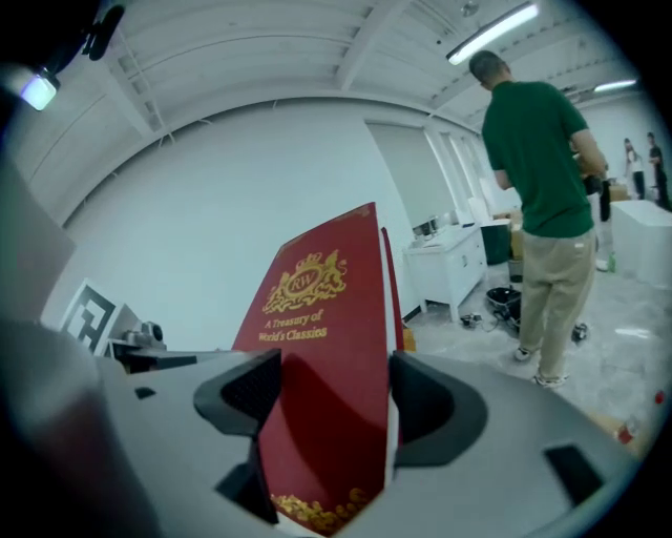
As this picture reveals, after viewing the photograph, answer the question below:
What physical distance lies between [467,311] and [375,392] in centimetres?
187.0

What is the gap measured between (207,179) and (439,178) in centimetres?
314.1

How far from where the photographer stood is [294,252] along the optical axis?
18.6 centimetres

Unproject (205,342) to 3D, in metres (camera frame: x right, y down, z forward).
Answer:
(-1.082, 0.567, 1.009)

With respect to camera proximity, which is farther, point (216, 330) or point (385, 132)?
point (385, 132)

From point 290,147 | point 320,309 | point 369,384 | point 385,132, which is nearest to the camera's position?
point 369,384

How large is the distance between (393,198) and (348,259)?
1.79 meters

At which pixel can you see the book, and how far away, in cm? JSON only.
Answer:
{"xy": [321, 369], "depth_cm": 9.8}

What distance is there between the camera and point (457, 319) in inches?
52.06

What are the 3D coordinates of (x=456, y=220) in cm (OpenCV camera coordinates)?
(209.3, -92.8, 234.0)

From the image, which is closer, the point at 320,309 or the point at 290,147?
the point at 320,309

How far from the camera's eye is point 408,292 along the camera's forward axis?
1703 mm

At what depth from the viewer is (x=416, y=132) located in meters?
1.99

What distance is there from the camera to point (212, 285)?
1.03m

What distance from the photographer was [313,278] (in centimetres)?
14.2

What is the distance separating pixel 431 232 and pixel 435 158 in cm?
164.6

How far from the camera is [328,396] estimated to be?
0.09 metres

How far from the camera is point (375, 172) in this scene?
1.51 m
